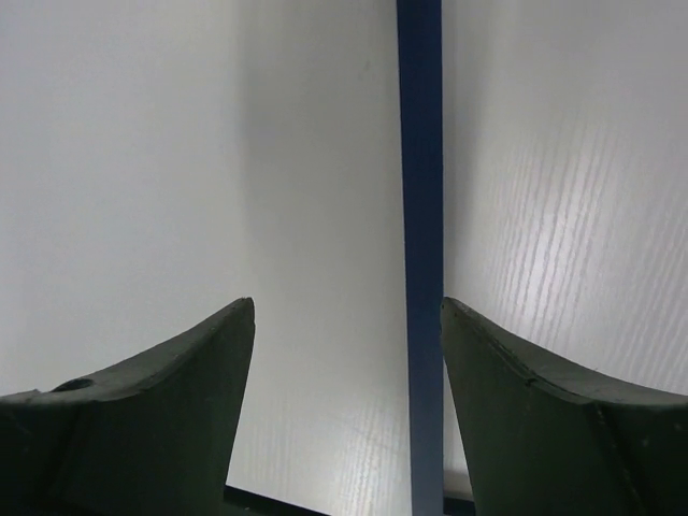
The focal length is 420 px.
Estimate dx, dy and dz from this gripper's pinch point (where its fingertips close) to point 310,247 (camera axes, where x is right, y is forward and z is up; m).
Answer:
(-0.022, 0.103, 0.024)

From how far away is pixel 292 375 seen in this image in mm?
284

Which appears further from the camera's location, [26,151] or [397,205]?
[26,151]

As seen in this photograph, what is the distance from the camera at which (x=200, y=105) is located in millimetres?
243

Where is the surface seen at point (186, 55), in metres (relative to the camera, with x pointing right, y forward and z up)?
(-0.092, 0.236, 0.116)

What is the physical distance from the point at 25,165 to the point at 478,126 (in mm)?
301

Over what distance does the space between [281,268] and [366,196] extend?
71 millimetres

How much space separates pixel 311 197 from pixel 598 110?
0.493 feet

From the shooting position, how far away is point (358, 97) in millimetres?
220

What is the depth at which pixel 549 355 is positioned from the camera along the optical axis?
3.63 inches

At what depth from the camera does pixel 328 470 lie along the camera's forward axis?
0.987 feet

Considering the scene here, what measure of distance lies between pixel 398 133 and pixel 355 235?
0.06 meters

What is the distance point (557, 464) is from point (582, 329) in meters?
0.18

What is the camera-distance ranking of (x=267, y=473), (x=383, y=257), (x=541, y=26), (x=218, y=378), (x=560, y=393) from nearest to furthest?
(x=560, y=393), (x=218, y=378), (x=541, y=26), (x=383, y=257), (x=267, y=473)

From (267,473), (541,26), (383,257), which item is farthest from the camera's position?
(267,473)

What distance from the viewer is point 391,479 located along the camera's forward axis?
0.29 metres

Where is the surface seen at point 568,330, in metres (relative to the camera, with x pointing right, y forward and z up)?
(0.120, 0.228, -0.038)

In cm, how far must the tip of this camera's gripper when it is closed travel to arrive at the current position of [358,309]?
10.8

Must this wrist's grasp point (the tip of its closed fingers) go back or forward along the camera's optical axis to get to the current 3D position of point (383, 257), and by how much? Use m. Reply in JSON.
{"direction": "forward", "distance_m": 0.093}

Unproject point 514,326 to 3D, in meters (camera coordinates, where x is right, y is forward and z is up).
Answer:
(0.093, 0.235, -0.037)

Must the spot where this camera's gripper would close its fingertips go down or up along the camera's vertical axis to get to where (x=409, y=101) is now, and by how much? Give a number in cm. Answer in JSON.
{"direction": "up", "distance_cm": 9.7}

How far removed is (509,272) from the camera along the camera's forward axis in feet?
0.74

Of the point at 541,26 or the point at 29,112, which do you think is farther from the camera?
the point at 29,112

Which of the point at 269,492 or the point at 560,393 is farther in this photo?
the point at 269,492

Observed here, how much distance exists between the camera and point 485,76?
0.20 meters

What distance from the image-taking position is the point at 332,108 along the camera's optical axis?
0.23 meters

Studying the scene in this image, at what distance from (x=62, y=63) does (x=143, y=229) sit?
11.1cm
